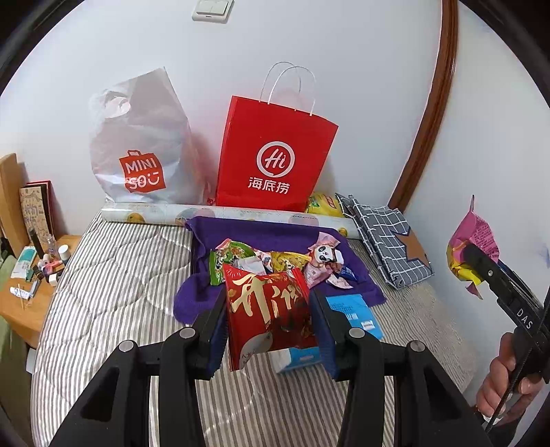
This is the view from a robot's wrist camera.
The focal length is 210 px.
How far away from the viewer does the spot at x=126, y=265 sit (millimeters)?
It's about 298 millimeters away.

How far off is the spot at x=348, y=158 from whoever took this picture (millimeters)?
About 614 millimeters from the camera.

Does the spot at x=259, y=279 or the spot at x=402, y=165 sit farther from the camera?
Farther: the spot at x=402, y=165

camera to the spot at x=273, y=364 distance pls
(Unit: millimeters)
Estimated at 244 millimeters.

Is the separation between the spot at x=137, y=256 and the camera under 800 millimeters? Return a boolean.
True

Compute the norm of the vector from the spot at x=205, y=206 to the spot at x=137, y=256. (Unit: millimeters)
My estimate is 170 millimeters.

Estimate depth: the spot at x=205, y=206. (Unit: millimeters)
It's 418 millimeters away.

